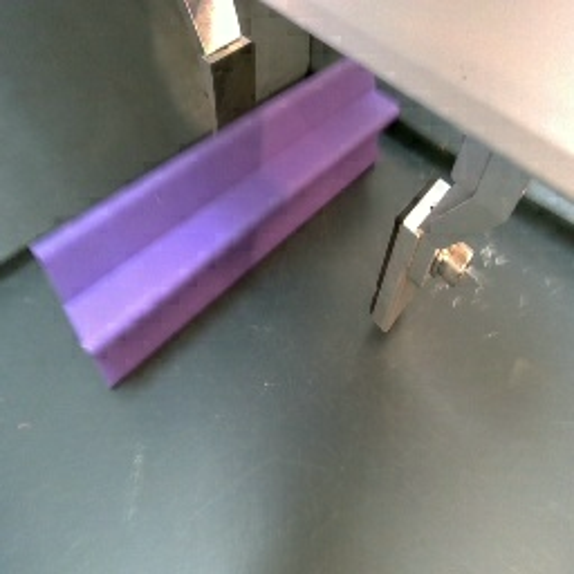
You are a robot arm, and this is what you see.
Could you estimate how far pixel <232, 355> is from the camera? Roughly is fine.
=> 0.13 m
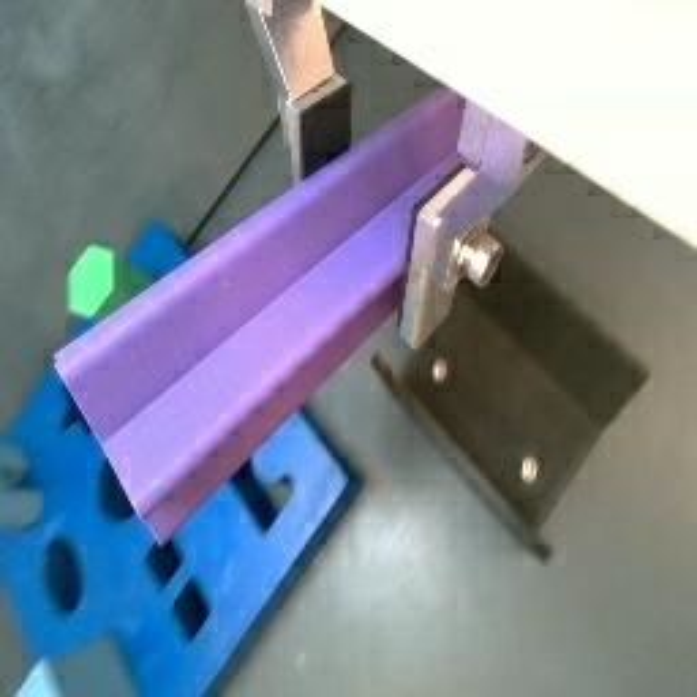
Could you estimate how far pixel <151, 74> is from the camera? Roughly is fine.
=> 0.35 m
